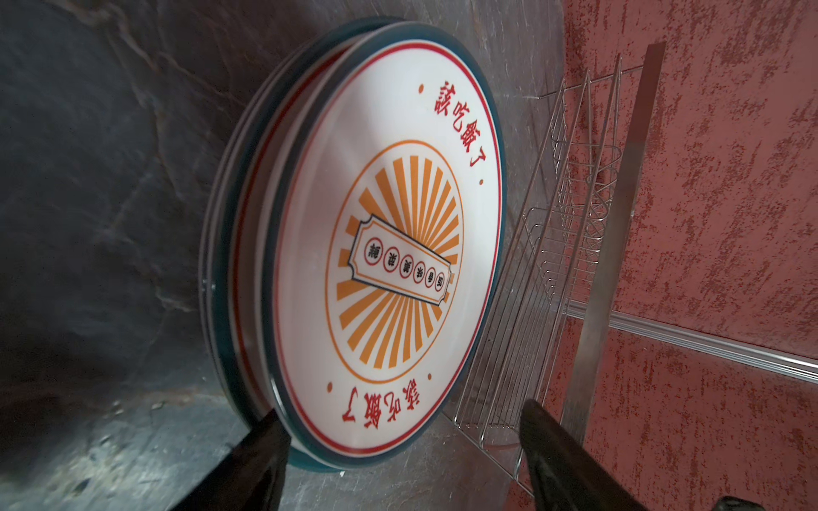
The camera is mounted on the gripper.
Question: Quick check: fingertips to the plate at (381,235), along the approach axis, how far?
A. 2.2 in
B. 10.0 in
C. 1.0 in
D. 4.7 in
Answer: A

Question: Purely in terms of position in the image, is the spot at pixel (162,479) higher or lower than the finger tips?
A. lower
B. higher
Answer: A

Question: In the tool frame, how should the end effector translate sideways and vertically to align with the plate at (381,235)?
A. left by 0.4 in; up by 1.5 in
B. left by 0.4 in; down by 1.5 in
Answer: A

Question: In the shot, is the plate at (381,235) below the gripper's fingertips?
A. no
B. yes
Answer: A

